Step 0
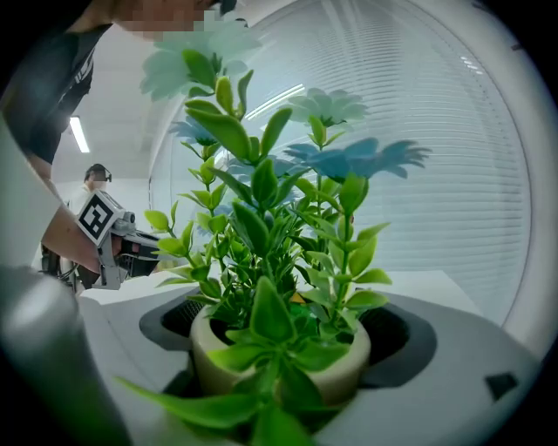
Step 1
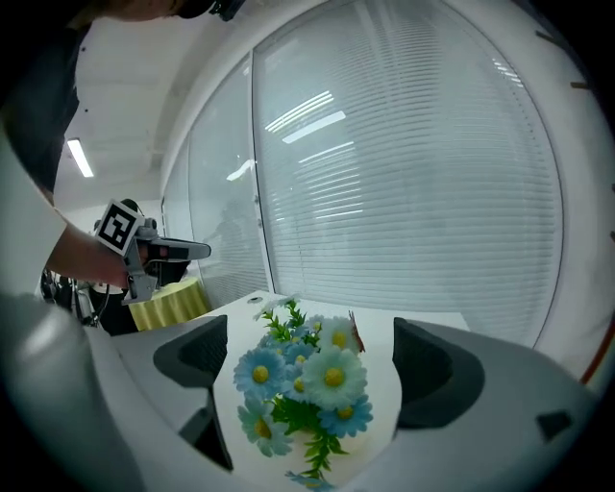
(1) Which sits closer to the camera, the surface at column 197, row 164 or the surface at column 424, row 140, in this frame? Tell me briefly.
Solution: Closer: the surface at column 424, row 140
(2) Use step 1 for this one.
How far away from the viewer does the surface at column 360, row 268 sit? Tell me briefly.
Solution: The depth is 15.5 inches.
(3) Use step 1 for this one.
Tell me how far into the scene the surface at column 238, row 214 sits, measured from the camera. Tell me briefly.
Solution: Depth: 25.6 inches.
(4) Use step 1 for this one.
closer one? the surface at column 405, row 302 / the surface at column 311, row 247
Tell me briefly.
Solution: The surface at column 405, row 302, it seems.
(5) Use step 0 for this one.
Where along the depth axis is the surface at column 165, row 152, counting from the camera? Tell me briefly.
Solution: Looks like 41.2 inches.
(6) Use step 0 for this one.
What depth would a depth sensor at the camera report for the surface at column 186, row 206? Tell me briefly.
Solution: Maybe 30.6 inches.
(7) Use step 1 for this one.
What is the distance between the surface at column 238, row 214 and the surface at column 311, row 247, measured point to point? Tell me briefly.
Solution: I get 16.4 inches.
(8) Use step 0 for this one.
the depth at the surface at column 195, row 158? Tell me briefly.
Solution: The depth is 26.1 inches.
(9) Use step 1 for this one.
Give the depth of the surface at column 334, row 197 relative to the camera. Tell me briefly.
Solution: 15.6 inches, roughly.
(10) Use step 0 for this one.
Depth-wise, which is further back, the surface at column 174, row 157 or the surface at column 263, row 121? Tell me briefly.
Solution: I think the surface at column 174, row 157.
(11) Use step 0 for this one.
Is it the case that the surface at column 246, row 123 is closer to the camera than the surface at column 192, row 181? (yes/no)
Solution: Yes
